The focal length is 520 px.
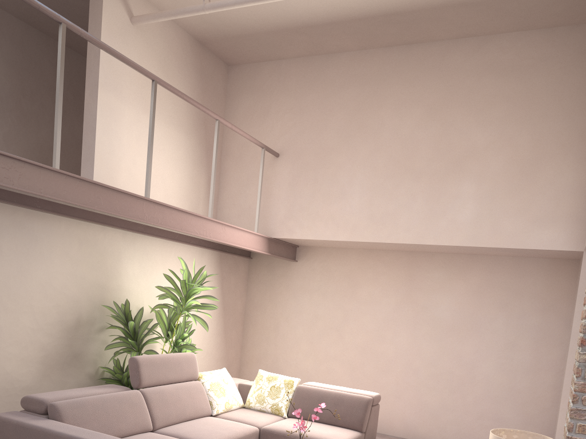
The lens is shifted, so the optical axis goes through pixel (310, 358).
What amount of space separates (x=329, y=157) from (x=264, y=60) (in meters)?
1.46

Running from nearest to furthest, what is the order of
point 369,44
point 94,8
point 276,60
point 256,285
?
point 94,8, point 369,44, point 276,60, point 256,285

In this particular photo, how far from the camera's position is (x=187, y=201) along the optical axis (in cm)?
593

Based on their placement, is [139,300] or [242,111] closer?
[139,300]

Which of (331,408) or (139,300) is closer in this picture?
(331,408)

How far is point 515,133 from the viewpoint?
498cm

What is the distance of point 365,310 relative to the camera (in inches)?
253

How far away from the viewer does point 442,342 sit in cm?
605

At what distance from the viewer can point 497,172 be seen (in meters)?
5.06

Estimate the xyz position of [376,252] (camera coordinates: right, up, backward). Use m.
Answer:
(0.81, 1.28, -6.33)

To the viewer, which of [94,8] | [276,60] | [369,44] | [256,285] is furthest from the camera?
[256,285]

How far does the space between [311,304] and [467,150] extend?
2.61 metres

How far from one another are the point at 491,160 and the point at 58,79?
3817 millimetres

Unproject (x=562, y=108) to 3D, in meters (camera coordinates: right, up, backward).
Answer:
(2.33, 2.31, -4.80)

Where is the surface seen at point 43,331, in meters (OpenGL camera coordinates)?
(-2.25, 0.22, -4.37)

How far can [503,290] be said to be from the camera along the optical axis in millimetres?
5734

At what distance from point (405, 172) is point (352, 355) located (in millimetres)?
2255

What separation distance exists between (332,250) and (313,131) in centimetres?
141

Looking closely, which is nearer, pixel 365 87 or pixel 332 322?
pixel 365 87

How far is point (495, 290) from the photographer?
577 centimetres

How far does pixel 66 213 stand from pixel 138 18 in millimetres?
2035

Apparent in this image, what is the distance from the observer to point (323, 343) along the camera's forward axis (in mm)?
6686

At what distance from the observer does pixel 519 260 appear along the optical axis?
5.65 metres
